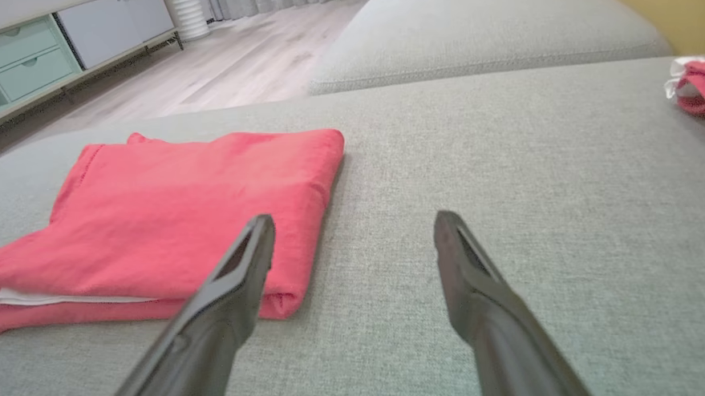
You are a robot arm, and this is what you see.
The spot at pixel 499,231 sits 21.0 centimeters from the camera.
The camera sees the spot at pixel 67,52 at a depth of 204.8 centimeters.
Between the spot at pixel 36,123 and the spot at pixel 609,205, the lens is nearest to the spot at pixel 609,205.
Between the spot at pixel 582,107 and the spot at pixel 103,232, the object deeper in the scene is the spot at pixel 582,107.
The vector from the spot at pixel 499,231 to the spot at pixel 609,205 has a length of 6.1 centimeters.
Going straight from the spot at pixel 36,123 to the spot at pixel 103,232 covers 242.4 centimeters.
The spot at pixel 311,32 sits 256.1 centimeters from the camera.
